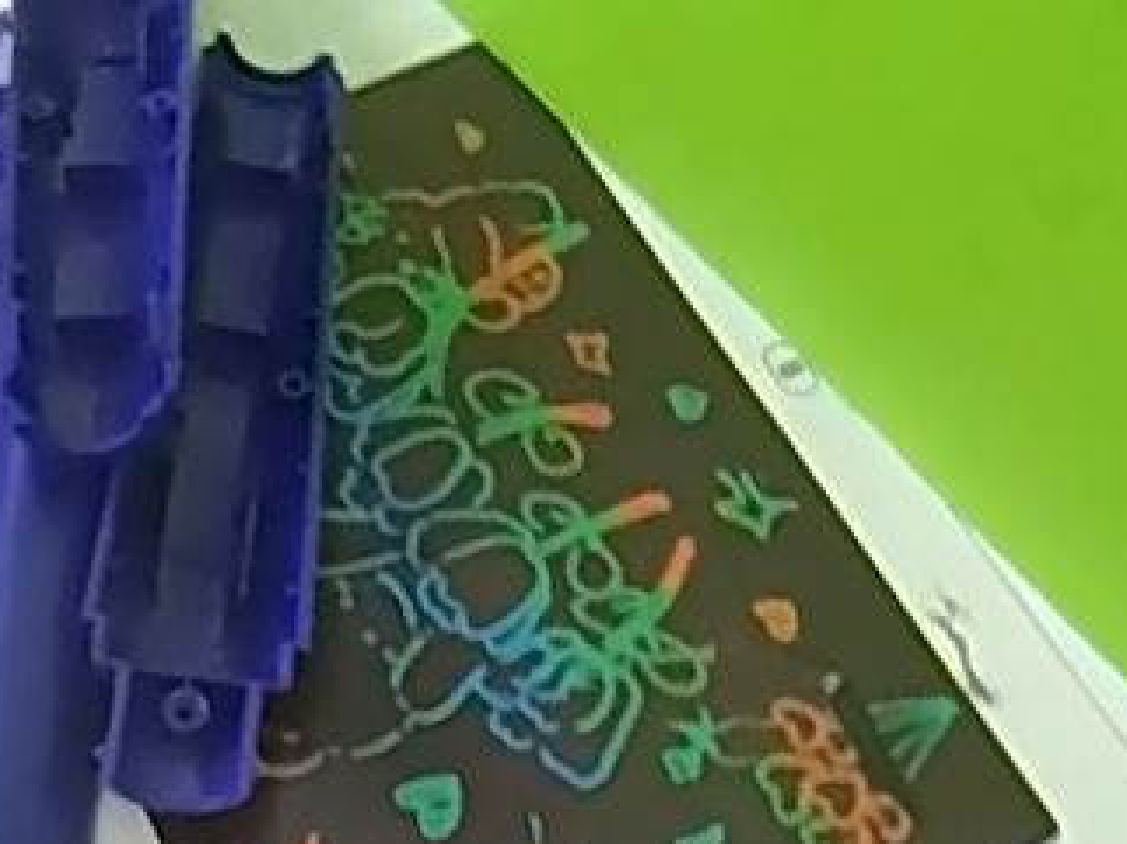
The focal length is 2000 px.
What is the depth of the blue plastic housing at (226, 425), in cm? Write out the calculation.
Edge pixels: (281, 72), (170, 813)
Real size ≈ 14.6 cm
Apparent size = √((281 − 170)² + (813 − 72)²) = 749 px
Distance from the camera = focal length × real size / apparent size = 2000 × 14.6 / 749 = 39.0 cm
